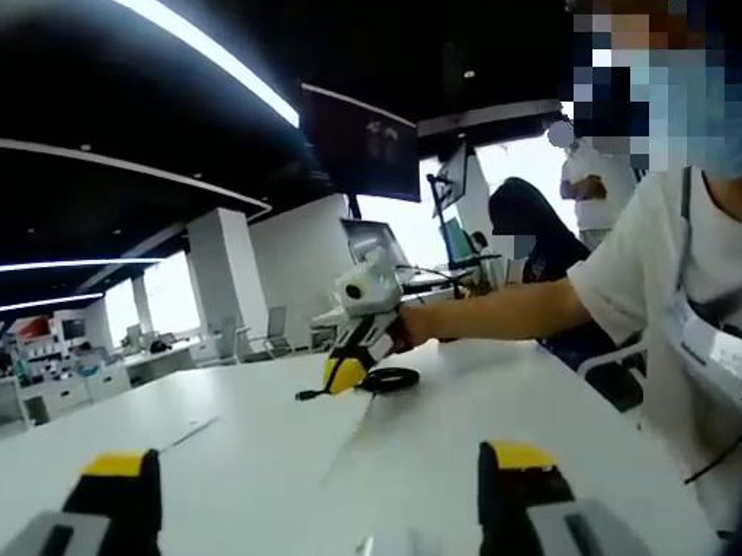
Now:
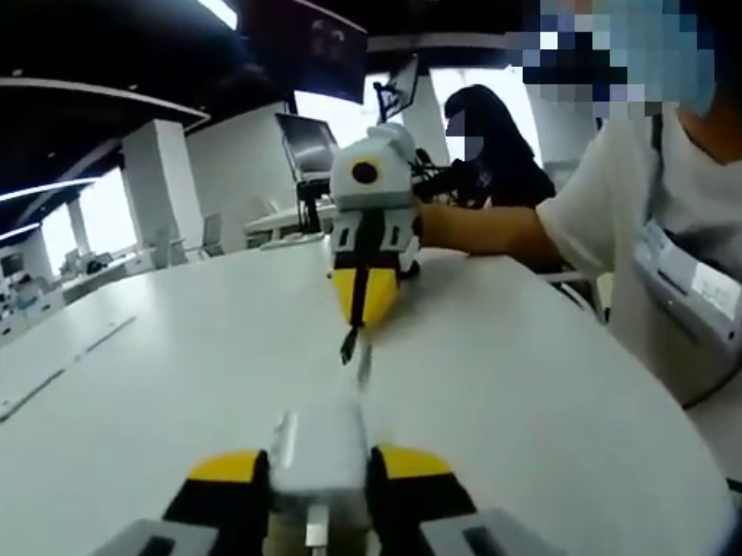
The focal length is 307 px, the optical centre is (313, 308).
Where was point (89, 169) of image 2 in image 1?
[154, 249]
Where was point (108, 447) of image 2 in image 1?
[213, 538]
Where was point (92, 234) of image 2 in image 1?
[155, 314]
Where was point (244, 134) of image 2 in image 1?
[306, 226]
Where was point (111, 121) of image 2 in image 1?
[176, 206]
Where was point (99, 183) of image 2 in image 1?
[163, 264]
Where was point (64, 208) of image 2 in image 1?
[128, 283]
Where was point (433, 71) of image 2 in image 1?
[478, 150]
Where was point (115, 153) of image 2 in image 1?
[180, 237]
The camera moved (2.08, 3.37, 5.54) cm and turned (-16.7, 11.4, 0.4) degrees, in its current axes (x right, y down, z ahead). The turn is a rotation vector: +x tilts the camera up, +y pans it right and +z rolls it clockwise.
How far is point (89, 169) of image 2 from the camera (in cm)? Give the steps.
Match in image 1: (154, 249)
Lens distortion: too large to triangulate
Depth by eye ≈ 413.9 cm
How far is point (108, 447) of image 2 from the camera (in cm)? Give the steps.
Match in image 1: (213, 538)
Lens distortion: too large to triangulate
Depth by eye ≈ 16.2 cm
